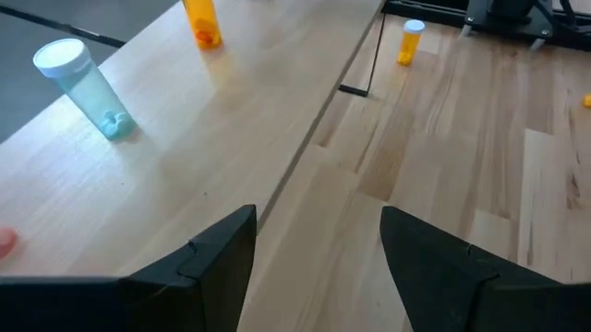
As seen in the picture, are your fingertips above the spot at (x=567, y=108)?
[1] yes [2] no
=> 2
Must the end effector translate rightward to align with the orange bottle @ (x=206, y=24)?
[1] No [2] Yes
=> 1
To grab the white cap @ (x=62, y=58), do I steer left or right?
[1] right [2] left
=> 2
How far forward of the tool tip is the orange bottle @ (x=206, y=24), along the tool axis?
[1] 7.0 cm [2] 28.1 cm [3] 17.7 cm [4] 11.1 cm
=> 3
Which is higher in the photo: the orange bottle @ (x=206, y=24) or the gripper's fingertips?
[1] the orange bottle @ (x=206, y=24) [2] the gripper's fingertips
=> 1
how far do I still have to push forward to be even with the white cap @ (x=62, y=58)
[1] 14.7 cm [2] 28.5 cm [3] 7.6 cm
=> 3
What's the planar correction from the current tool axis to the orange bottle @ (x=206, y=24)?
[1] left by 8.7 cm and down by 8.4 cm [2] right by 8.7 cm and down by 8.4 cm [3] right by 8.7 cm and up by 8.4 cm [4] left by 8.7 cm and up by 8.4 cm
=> 4
